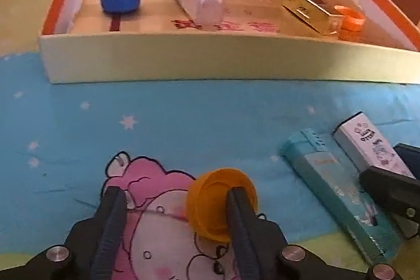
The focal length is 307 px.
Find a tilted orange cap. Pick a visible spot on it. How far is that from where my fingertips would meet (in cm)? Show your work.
Where the fingertips would meet: pixel (178, 195), depth ≈ 13.1 cm
Tilted orange cap: pixel (222, 204), depth ≈ 11.8 cm
Forward = object depth − fingertip depth = 11.8 − 13.1 = -1.3 cm
Right of the fingertips ≈ 1.8 cm
Down from the fingertips ≈ 0.1 cm
Straight-line distance = √(forward² + right² + down²) = √((-1.3)² + 1.8² + 0.1²) = 2.2 cm
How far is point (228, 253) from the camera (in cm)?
11.7
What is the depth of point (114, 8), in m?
0.203
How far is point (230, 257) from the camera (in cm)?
11.5
